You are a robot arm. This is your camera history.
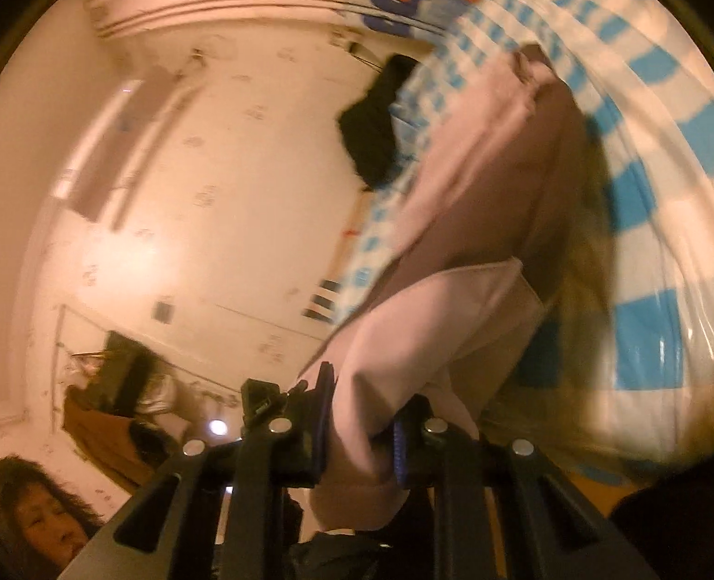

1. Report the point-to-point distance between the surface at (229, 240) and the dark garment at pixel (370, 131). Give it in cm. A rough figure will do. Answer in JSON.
{"value_cm": 75}
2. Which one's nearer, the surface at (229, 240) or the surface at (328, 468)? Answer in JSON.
{"value": "surface at (328, 468)"}
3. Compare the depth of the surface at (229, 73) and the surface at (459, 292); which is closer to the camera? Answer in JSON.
{"value": "surface at (459, 292)"}
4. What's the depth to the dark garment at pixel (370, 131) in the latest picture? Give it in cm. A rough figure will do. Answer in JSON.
{"value_cm": 102}
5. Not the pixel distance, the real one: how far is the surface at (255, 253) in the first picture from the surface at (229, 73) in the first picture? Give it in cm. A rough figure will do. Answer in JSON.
{"value_cm": 121}
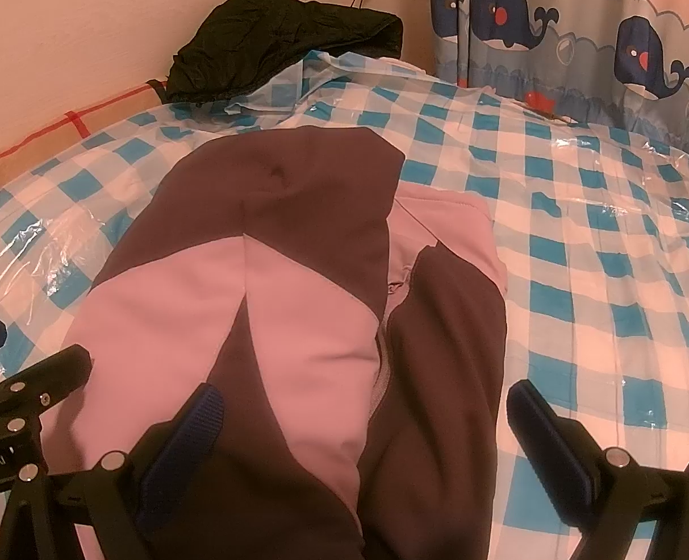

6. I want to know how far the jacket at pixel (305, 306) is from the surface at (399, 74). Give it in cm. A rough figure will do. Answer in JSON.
{"value_cm": 71}
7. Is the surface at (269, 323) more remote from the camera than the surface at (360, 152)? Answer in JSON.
{"value": false}
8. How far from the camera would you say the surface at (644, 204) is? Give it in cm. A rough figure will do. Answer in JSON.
{"value_cm": 46}
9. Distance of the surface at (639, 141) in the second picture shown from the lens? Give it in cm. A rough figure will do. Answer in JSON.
{"value_cm": 55}
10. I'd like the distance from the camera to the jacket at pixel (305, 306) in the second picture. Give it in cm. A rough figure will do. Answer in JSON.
{"value_cm": 15}
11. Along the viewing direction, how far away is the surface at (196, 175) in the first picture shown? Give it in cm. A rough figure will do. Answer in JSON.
{"value_cm": 114}
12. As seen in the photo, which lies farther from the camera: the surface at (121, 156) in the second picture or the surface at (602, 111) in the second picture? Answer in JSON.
{"value": "surface at (602, 111) in the second picture"}
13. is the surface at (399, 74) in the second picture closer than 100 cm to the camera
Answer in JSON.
{"value": true}
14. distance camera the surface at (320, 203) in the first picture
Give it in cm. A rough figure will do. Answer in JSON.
{"value_cm": 120}
